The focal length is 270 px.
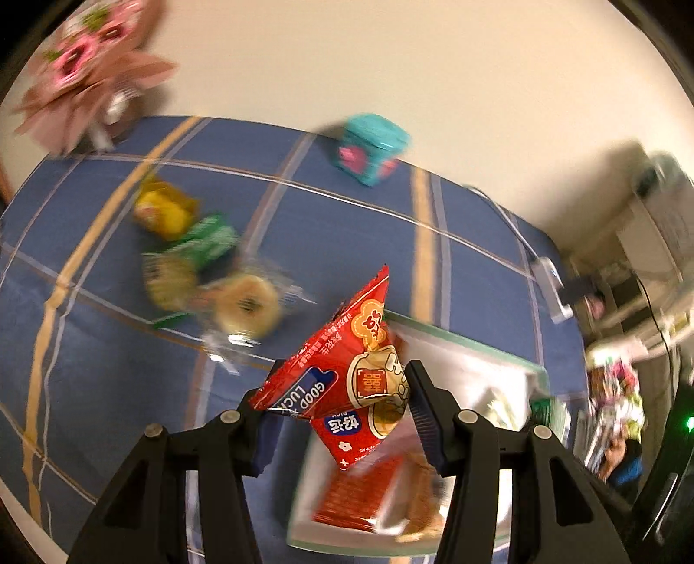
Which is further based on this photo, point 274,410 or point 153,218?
point 153,218

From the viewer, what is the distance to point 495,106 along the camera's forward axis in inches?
11.95

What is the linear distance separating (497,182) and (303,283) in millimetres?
437

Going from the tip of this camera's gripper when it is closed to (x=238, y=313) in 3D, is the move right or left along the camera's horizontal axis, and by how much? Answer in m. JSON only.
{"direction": "left", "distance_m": 0.086}

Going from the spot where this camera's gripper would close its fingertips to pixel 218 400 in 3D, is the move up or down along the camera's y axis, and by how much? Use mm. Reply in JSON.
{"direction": "down", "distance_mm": 54}

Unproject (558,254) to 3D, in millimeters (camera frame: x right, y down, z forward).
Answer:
(522, -108, 495)

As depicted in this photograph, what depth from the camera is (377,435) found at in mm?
100

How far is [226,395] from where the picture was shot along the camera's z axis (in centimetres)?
20.5

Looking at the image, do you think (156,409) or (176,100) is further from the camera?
(176,100)

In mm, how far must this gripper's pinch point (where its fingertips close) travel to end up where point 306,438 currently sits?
122

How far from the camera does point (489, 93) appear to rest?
0.942 feet

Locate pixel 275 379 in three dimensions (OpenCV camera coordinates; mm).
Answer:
(-23, 26, 81)

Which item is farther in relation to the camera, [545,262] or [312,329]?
[545,262]

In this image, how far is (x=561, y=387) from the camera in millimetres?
316

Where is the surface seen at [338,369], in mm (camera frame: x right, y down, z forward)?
(-2, 24, 87)

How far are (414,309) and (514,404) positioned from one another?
19.1cm

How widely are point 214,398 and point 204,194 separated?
24.3cm

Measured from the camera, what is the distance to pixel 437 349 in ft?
0.913

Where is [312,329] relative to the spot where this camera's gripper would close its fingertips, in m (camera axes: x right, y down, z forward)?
(-0.031, -0.005, 0.123)

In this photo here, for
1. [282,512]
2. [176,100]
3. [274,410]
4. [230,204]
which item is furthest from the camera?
[176,100]

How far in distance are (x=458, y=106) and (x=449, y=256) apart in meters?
0.259

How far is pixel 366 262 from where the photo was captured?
304 millimetres

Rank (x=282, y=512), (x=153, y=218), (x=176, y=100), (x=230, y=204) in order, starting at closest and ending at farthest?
1. (x=282, y=512)
2. (x=153, y=218)
3. (x=230, y=204)
4. (x=176, y=100)

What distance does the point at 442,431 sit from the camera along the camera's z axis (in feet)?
0.224

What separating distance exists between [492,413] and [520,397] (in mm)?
81

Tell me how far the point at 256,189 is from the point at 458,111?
0.345 metres

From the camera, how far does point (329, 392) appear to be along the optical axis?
8.4 centimetres
